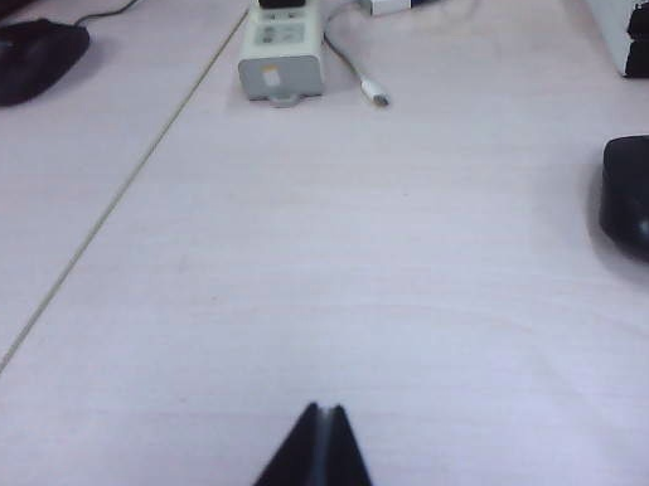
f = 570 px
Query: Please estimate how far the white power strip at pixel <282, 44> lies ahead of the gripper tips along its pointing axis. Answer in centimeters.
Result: 33
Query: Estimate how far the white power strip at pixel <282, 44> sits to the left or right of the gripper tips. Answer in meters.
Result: left 0.06
